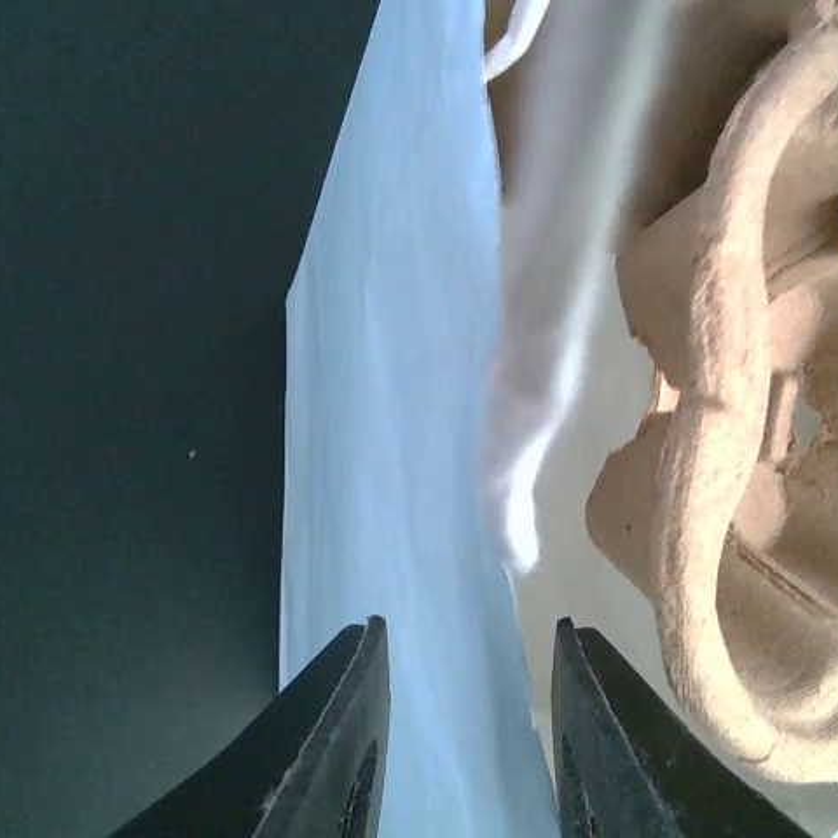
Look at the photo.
how far left or right do the fingers have to go to be in line with the brown pulp cup carrier seen at (809, 505)
right: 6.8 centimeters
How much further along its pointing direction must the tool tip go to reach the level of the brown pulp cup carrier seen at (809, 505)?
about 4.8 centimeters
